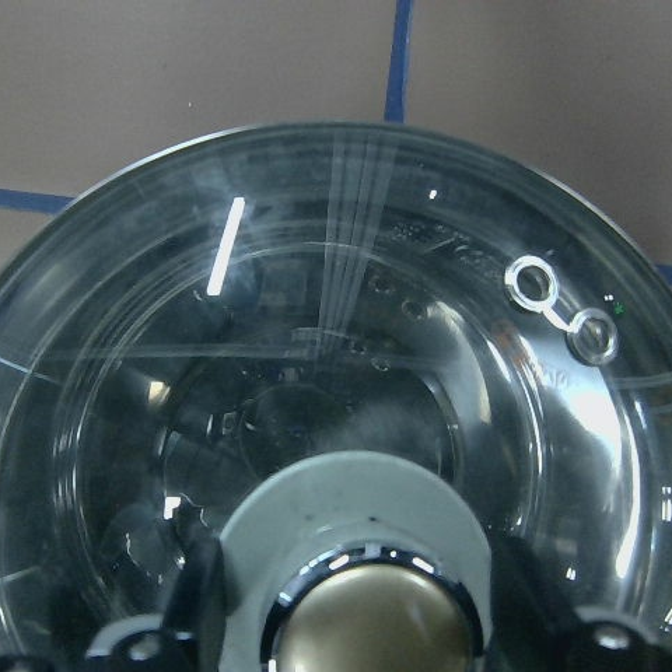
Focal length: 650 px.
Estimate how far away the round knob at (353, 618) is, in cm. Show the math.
True span ≈ 3.1 cm
Edges: (289, 618), (466, 618)
Apparent span = 466 - 289 = 177 px
Distance = focal length * true span / apparent span = 650 * 3.1 / 177 = 11.4 cm
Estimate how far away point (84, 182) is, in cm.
30.4
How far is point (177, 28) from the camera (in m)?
0.305
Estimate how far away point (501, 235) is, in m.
0.200
